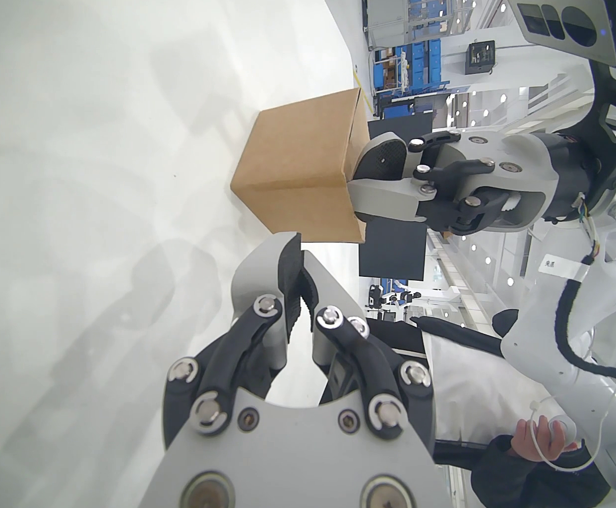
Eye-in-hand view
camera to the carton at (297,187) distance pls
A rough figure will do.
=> 6 inches or so.
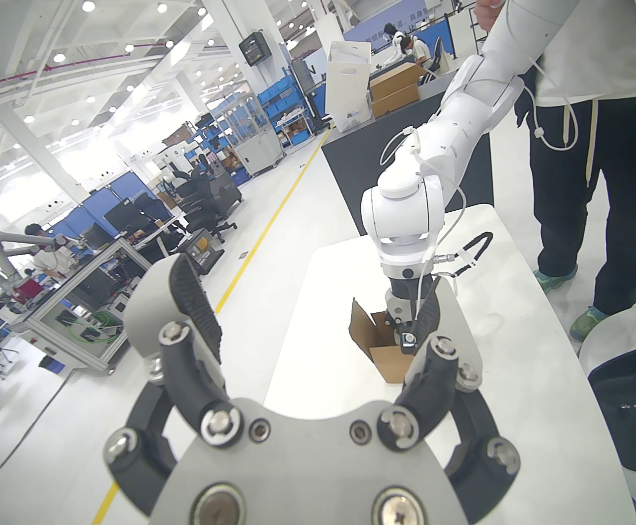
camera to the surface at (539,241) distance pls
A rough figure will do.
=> 49 inches or so.
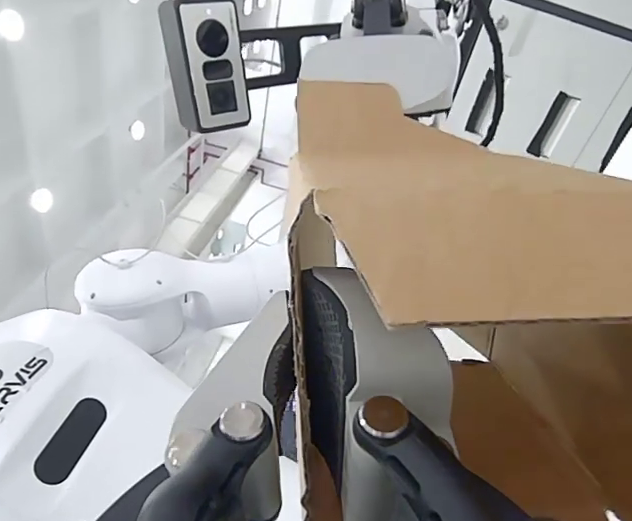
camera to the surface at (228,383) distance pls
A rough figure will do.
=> 4 inches or so.
